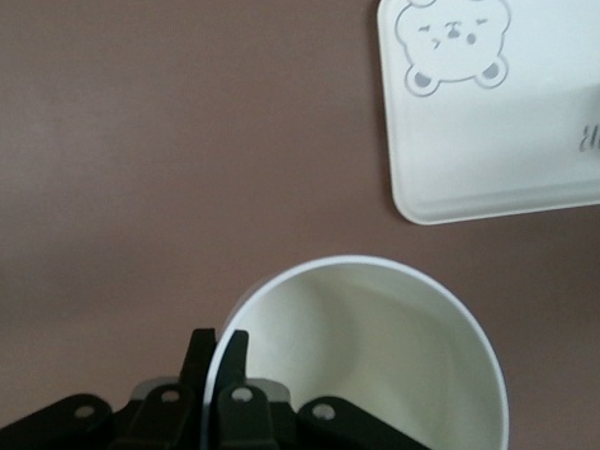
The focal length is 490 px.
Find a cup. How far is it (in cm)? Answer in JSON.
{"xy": [364, 330], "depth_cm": 20.0}
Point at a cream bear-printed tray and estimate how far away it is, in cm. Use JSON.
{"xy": [514, 62], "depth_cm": 44.2}
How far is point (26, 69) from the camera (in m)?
0.448
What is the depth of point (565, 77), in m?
0.444
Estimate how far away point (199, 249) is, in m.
0.470
